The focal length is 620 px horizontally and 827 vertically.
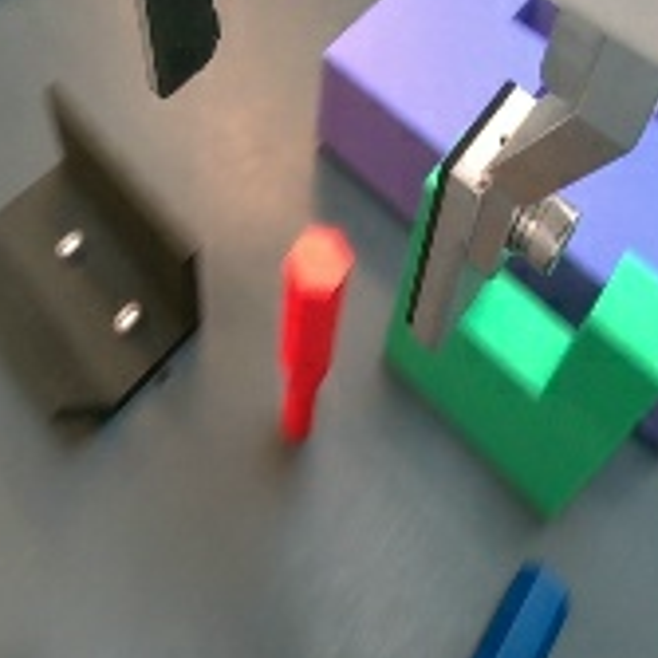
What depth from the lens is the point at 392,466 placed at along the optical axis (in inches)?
11.84

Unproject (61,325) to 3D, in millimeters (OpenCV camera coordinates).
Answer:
(-138, -1, 303)

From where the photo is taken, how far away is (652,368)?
0.219 m

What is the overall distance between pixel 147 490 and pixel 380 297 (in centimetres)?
14.4

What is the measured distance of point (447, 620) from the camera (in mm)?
275

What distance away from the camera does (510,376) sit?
10.58 inches

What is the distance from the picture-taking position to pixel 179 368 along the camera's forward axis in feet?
1.012

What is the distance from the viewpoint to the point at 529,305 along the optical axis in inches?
11.05

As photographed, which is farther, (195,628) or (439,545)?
(439,545)

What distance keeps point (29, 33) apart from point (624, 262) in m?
0.378

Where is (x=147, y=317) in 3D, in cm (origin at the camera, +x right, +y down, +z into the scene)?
(-9.5, -0.5, 31.3)

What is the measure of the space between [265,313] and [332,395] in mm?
50

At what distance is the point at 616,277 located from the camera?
0.233 metres

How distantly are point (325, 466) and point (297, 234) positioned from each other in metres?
0.107

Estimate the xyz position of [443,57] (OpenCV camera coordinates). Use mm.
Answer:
(63, -114, 346)

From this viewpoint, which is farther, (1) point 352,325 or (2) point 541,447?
(1) point 352,325

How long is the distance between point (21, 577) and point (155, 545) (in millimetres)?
59

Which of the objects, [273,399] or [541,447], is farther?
[273,399]

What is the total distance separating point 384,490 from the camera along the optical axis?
0.296 m

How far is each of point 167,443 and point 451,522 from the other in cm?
13.6

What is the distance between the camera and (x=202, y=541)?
0.275 m

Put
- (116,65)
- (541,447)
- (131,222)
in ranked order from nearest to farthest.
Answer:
(541,447) → (131,222) → (116,65)

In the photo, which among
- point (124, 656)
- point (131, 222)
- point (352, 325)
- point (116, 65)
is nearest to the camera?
point (124, 656)
